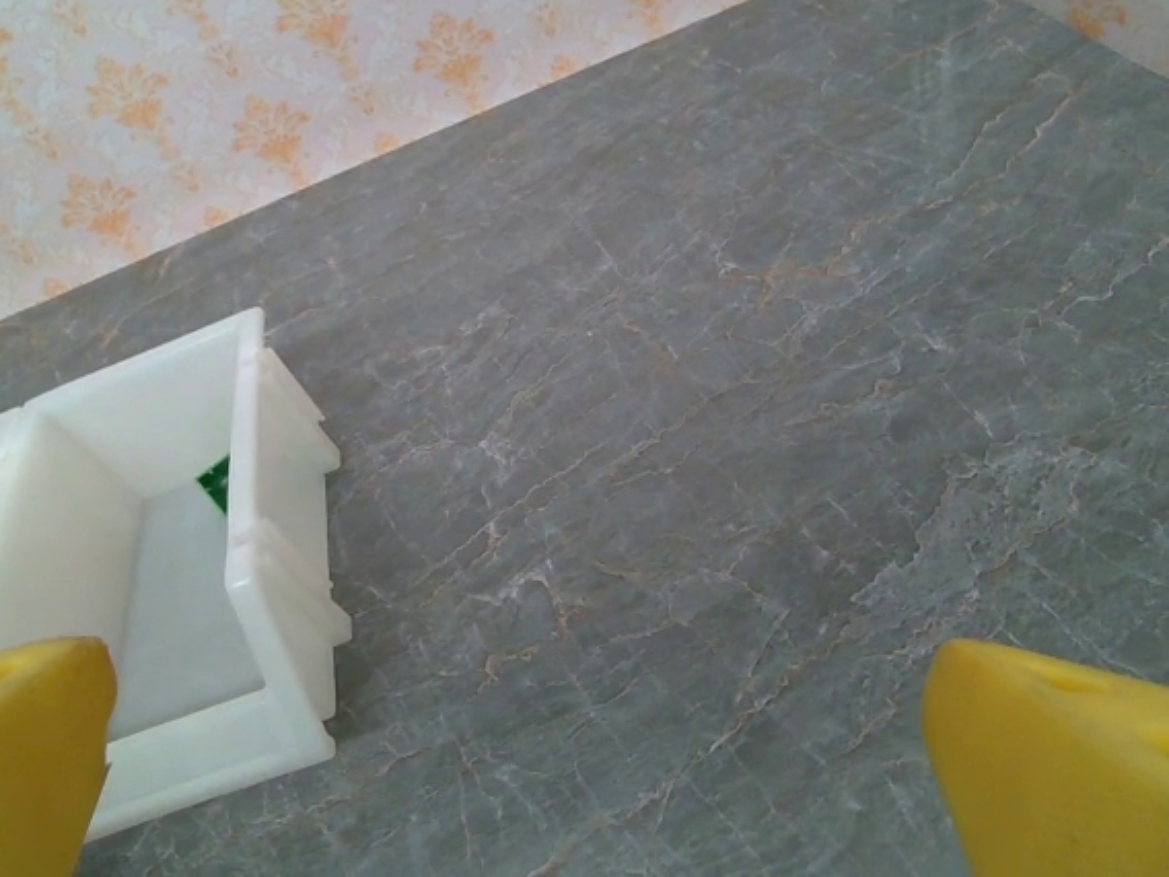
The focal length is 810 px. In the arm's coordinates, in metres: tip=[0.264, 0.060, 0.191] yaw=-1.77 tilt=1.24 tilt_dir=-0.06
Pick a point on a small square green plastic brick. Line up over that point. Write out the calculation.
Small square green plastic brick: at (210, 484)
Where the gripper would land: below the image
Offset right in the image ≈ -0.201 m
Offset up in the image ≈ 0.172 m
Image right, in the arm's axes = (cos(yaw), sin(yaw)) = (cos(-1.77), sin(-1.77)) = (-0.198, -0.980)
Image up, in the arm's axes = (-sin(yaw), cos(yaw)) = (0.980, -0.198)
Move = offset right · image right + offset up · image up = -0.201 · (-0.198, -0.980) + 0.172 · (0.980, -0.198) = (0.208, 0.163) m
New position = tip + move = (0.264, 0.060) + (0.208, 0.163) = (0.472, 0.223) m
Length of the move = √(0.208² + 0.163²) = 0.264 m
Lined up before moving (within 0.02 m)? 0.264 ≥ 0.02, so no
